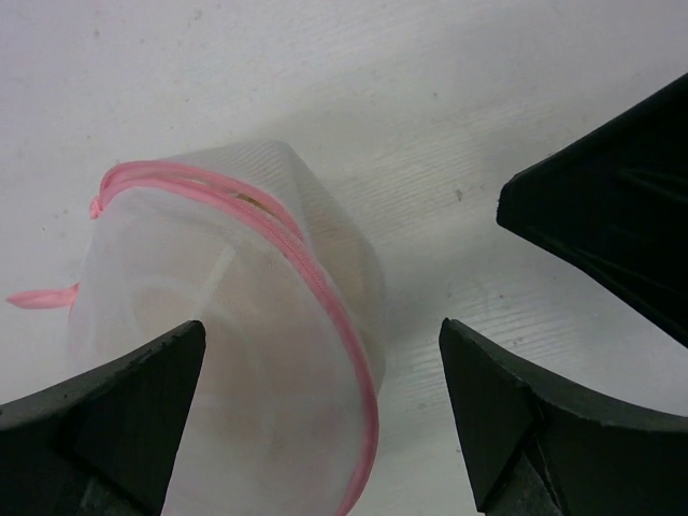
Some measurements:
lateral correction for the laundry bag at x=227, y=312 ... 0.033 meters to the left
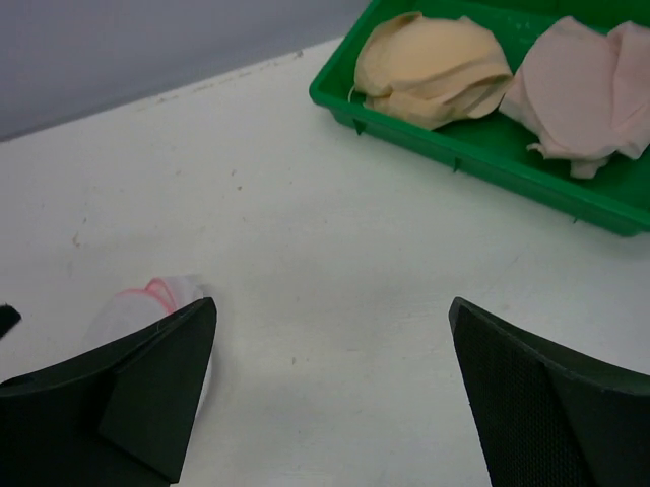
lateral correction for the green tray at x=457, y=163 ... 0.129 meters to the right
